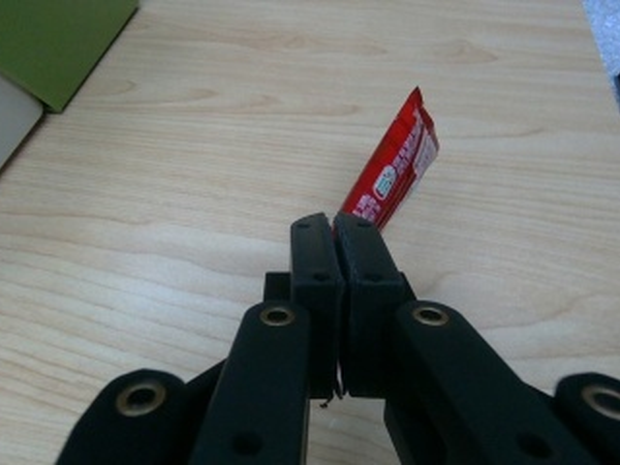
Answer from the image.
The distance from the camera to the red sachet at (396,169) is 15 cm.
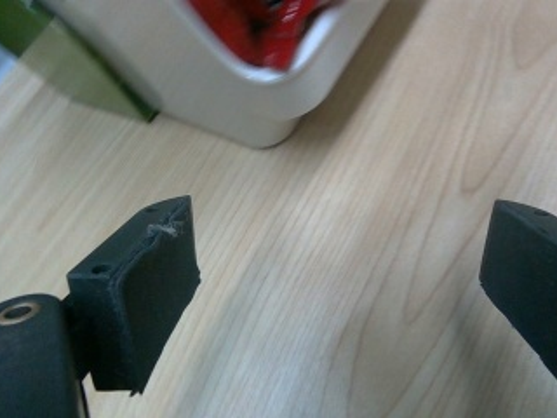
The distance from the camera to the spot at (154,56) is 15 cm.
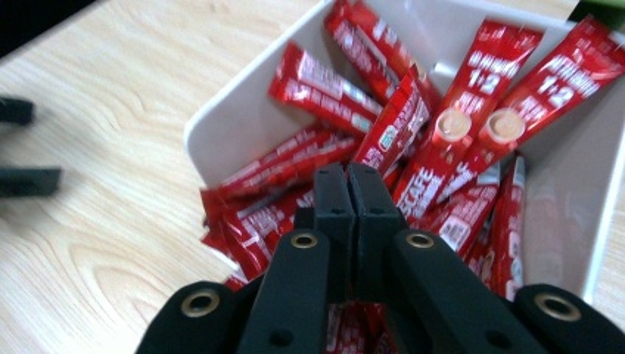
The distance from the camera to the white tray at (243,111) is 14 cm.
